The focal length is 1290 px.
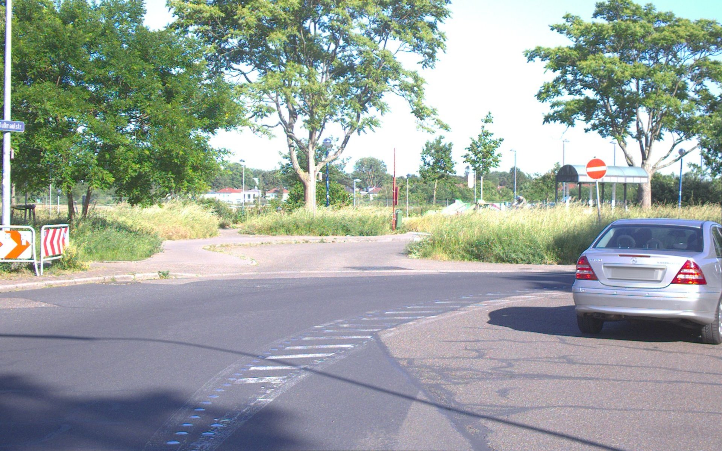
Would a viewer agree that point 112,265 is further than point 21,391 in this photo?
Yes

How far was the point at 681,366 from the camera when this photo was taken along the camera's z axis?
1298 centimetres

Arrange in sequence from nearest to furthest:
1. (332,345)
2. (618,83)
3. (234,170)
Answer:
(332,345) < (234,170) < (618,83)

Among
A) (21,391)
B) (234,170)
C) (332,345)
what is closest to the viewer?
(21,391)

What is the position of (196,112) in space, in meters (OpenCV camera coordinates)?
(-4.05, -2.69, 32.21)

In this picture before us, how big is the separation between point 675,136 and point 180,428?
64.0 meters

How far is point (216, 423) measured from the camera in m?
8.82

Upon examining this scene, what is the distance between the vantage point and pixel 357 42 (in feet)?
188

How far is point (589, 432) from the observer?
882 centimetres

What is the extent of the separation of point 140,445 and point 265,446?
790 millimetres

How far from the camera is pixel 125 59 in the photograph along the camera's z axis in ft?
98.7

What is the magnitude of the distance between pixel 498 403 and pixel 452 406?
364mm

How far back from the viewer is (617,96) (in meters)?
67.2

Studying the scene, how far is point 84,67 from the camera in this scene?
31.0 meters

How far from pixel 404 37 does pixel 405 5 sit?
4442mm

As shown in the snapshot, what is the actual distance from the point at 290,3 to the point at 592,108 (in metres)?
21.3

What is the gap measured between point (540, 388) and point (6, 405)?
14.4 ft

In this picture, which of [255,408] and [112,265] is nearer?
[255,408]

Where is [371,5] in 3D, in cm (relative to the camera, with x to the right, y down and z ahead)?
(52, -848, 5110)

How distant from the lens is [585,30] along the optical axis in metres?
63.7

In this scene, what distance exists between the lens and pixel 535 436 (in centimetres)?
863

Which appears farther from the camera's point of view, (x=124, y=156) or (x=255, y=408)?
(x=124, y=156)

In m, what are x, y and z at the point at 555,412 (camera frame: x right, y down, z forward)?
(1.48, 1.43, 9.69)
